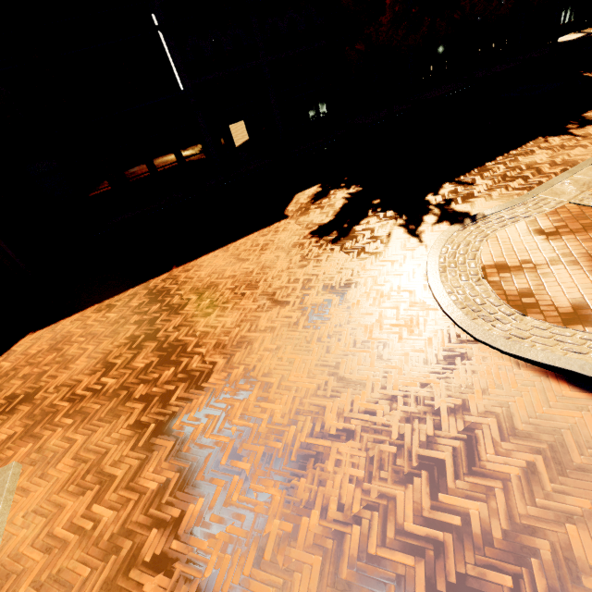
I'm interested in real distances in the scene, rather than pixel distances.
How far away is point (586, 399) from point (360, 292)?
3490mm

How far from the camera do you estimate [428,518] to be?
2980 mm

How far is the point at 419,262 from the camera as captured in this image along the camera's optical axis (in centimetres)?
623

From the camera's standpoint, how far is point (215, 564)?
10.2 ft

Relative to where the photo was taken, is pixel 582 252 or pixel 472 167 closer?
pixel 582 252

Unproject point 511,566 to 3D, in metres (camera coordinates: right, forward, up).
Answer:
(1.88, 2.59, -2.37)

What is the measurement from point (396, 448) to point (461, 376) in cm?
138

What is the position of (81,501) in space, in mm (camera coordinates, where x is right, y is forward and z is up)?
(-2875, 3975, -2764)

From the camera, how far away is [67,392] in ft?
18.8

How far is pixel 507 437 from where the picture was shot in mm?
3365

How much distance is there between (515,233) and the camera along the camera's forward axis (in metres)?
6.15

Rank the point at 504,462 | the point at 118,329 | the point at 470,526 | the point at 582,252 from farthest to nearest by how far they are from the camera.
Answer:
the point at 118,329 → the point at 582,252 → the point at 504,462 → the point at 470,526

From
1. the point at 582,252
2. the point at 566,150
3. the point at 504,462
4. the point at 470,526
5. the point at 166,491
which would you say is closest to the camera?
the point at 470,526

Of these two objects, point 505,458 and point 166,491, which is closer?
point 505,458

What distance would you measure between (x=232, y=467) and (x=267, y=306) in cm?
318

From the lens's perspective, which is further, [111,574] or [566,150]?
[566,150]

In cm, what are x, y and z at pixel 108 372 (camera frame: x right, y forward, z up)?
(-373, 590, -152)

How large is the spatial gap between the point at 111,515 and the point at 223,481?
148 centimetres

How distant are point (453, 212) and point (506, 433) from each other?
225 inches

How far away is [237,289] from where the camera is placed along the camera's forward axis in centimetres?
709

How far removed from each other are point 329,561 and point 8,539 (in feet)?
13.7

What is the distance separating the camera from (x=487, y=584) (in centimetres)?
255

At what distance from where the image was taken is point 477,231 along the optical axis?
6504mm
